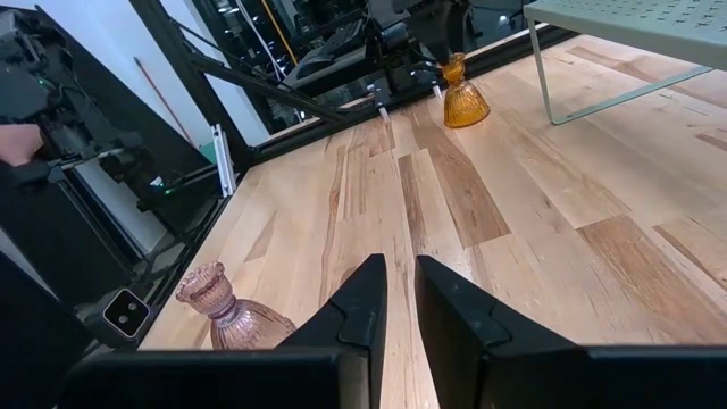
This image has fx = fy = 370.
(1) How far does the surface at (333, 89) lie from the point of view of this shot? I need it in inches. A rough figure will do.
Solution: Close to 43 in.
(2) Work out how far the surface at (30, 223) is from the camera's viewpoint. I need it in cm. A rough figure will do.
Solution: Estimated at 221 cm.
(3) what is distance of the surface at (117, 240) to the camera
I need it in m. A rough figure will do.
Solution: The camera is 2.63 m from the surface at (117, 240).
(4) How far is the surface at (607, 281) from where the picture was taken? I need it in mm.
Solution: Maybe 246 mm.
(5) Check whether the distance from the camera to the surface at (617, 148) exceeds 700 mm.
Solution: no
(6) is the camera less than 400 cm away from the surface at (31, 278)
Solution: yes
